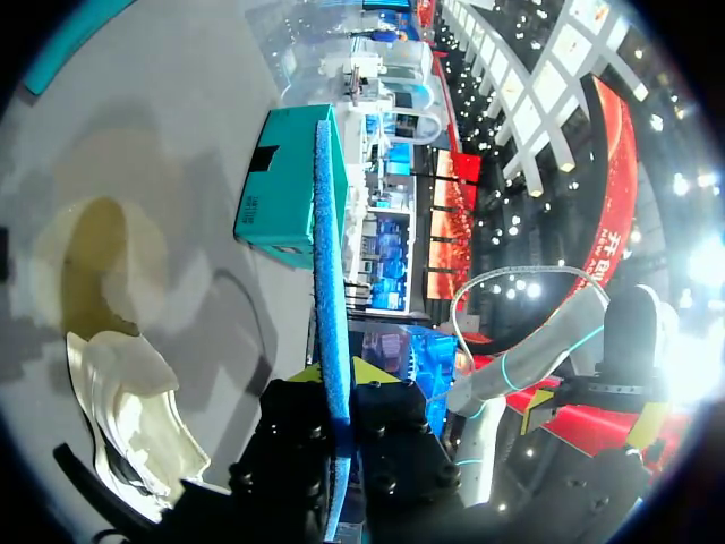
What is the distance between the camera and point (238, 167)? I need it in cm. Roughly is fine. 36 cm
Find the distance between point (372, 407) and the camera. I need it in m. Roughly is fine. 0.08 m
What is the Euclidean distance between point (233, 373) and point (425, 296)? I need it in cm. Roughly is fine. 638 cm
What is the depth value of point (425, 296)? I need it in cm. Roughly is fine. 638 cm
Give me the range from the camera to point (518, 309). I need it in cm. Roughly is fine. 464 cm
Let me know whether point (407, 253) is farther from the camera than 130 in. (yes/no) yes
